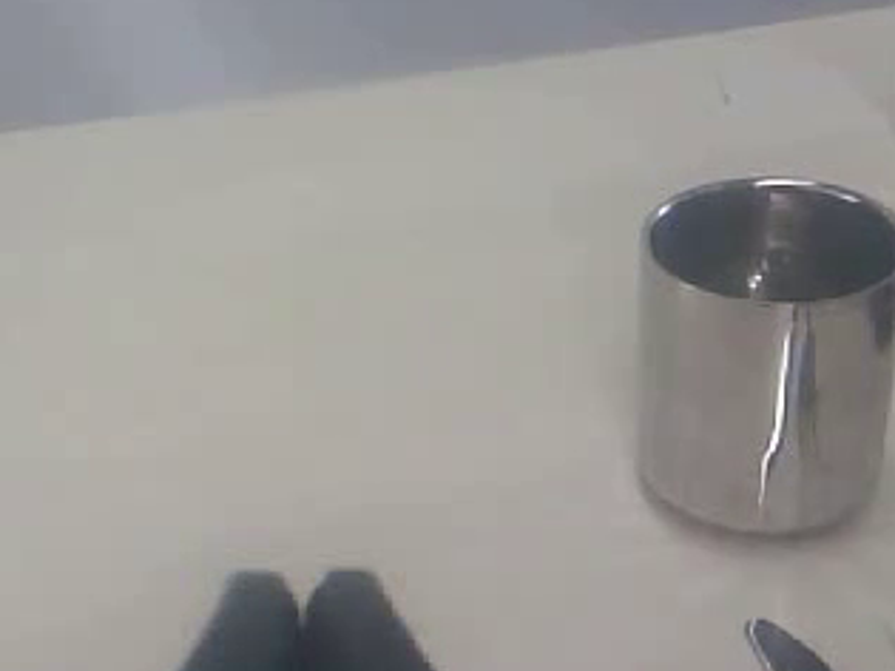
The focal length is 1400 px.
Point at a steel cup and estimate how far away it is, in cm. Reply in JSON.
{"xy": [774, 356], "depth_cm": 33.7}
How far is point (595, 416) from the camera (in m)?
0.430
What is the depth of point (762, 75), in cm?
63.5
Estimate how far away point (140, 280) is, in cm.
52.9
